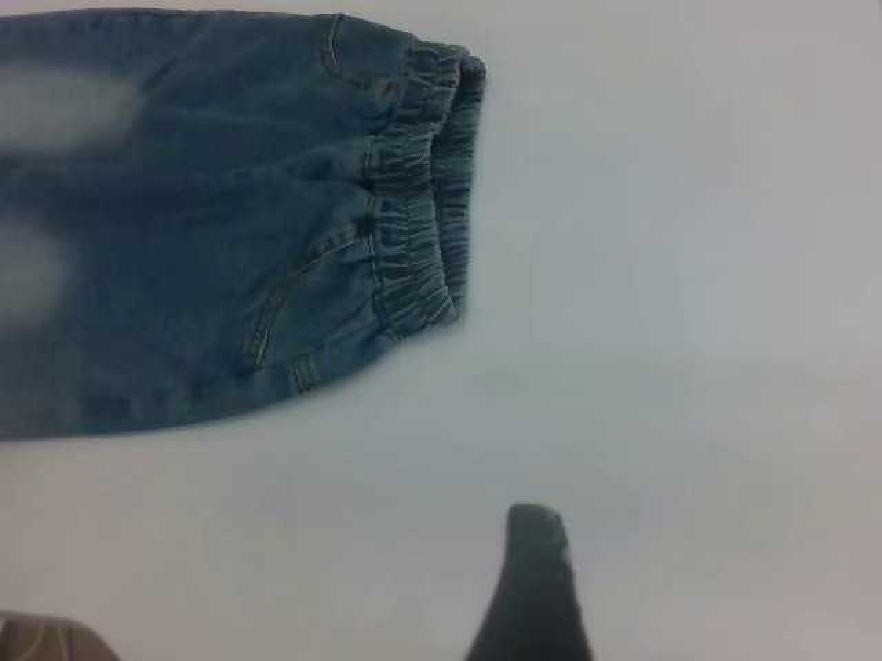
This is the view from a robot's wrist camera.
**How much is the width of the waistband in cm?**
About 6.0 centimeters, judging by the image.

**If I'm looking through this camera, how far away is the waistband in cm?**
The depth is 53.2 centimeters.

